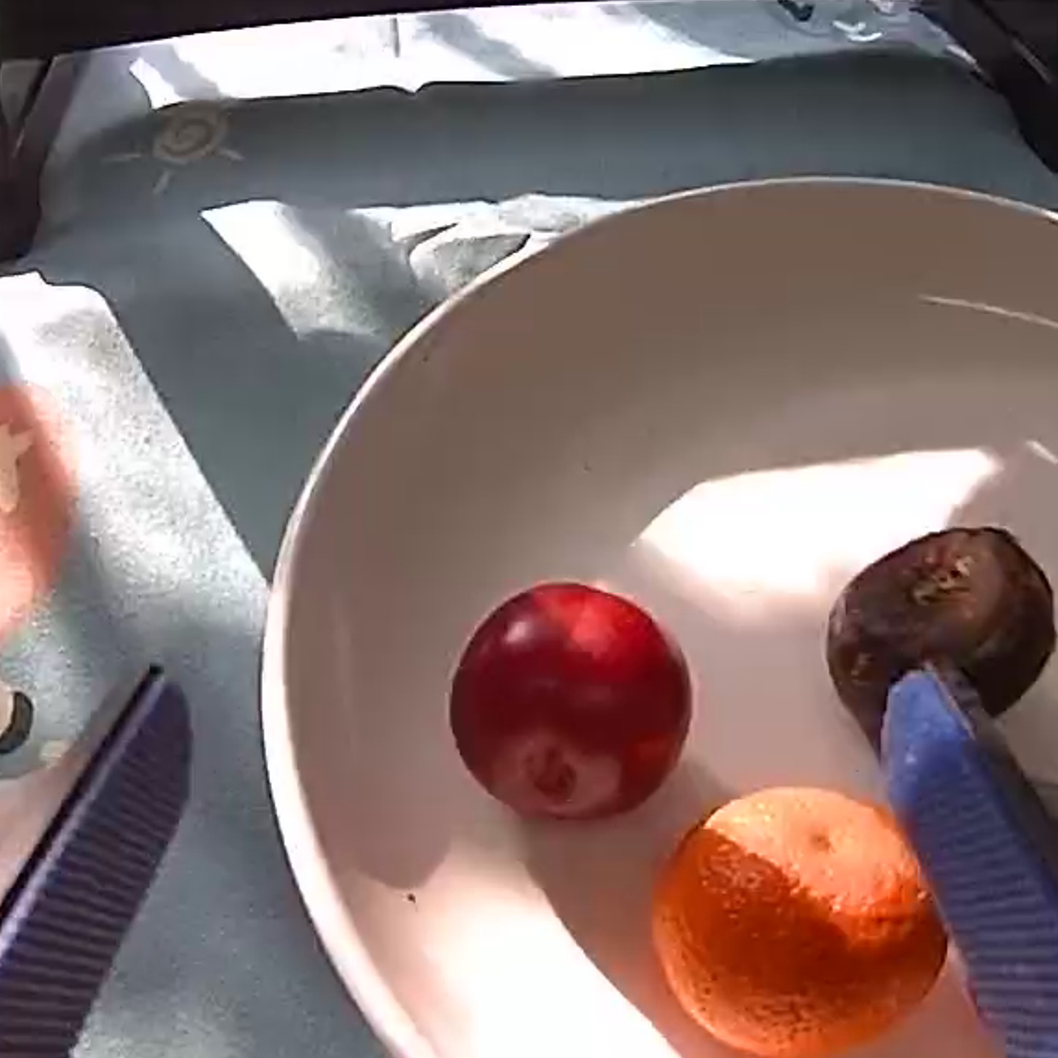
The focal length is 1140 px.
[request] If the robot picked up the dark brown fruit at [938, 617], would it need to carry it left or right to reach the red plum?
[reply] left
[request] Is the width of the red plum larger than 0.016 m?
[reply] Yes.
